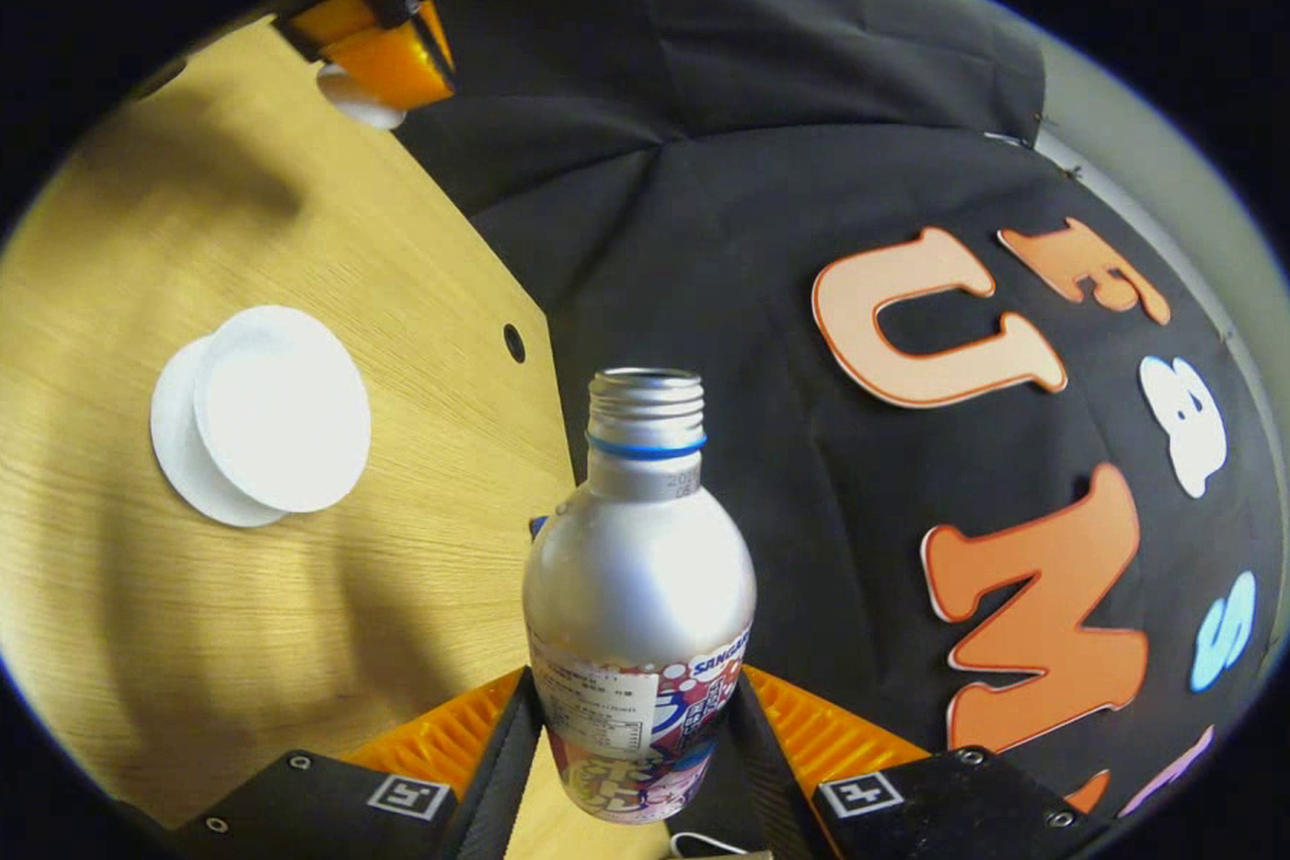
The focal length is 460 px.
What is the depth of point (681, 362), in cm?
53.2
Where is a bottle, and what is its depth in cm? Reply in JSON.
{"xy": [642, 569], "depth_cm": 9.0}
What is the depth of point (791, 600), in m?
0.441
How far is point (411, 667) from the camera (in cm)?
22.1
